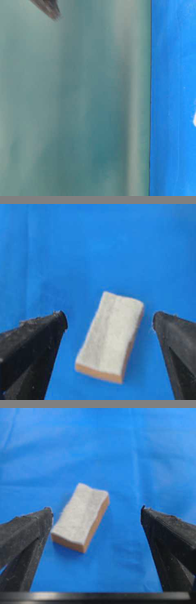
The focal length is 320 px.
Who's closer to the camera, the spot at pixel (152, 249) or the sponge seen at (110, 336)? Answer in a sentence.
The closer one is the sponge seen at (110, 336).

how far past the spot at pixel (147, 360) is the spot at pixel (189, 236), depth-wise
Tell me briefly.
Around 4.1in deeper.

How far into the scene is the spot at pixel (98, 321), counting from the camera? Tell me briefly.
Roughly 16.0in from the viewpoint.

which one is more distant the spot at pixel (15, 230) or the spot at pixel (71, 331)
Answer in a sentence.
The more distant is the spot at pixel (15, 230).

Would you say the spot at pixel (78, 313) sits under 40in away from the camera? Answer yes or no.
yes

